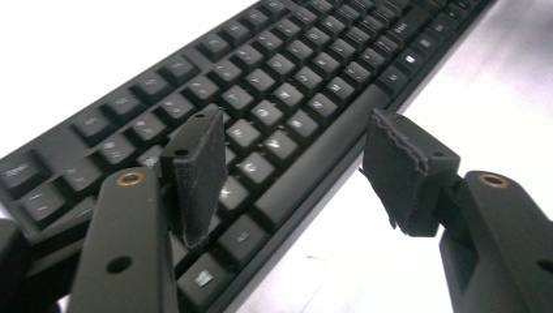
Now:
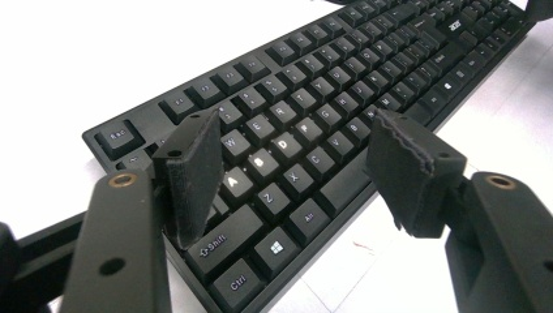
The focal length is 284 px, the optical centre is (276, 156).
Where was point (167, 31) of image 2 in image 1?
[90, 38]
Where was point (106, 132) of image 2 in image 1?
[3, 169]
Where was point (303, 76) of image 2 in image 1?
[237, 71]
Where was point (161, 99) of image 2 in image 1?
[70, 122]
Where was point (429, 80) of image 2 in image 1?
[388, 55]
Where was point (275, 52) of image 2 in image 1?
[205, 47]
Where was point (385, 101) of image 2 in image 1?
[335, 87]
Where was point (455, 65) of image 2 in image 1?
[420, 34]
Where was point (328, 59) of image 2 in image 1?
[267, 47]
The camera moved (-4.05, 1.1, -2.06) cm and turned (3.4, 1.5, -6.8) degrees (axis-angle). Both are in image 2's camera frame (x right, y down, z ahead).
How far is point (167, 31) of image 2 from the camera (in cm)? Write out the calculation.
Same point in image 1: (90, 38)
Lens distortion: small
Corrected for the turn = (90, 38) rotated by (-3.4, -1.5, 6.8) degrees = (98, 34)
Disparity in x = 98 − 167 = -69 px
Pixels from centre = 98 − 276 = -178 px
Depth = (focal length × move right − pixels from centre × move ahead) / disparity = (284 × (-4.05) − (-178) × (-2.06)) / (-69) = (-1150.2 − 366.68) / (-69) = -1516.88 / (-69) = 22.0 cm
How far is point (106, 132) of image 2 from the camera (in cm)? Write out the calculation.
Same point in image 1: (3, 169)
Lens distortion: small
Corrected for the turn = (3, 169) rotated by (-3.4, -1.5, 6.8) degrees = (-13, 153)
Disparity in x = -13 − 106 = -119 px
Pixels from centre = -13 − 276 = -289 px
Depth = (focal length × move right − pixels from centre × move ahead) / disparity = (284 × (-4.05) − (-289) × (-2.06)) / (-119) = (-1150.2 − 595.34) / (-119) = -1745.54 / (-119) = 14.7 cm
